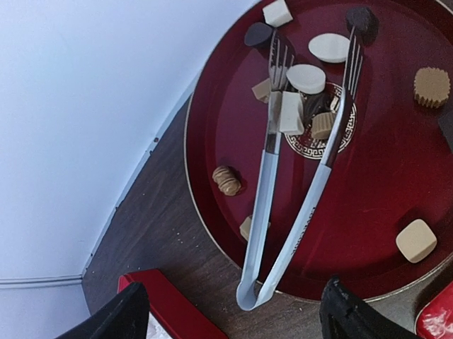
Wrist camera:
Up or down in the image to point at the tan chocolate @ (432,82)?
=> To point straight at the tan chocolate @ (432,82), the robot's hand shifts in its camera picture up.
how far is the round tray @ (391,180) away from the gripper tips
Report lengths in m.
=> Right now, the round tray is 0.142 m from the gripper tips.
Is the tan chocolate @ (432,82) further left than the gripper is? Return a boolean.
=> False
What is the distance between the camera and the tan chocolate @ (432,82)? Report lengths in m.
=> The depth at the tan chocolate @ (432,82) is 0.118 m.
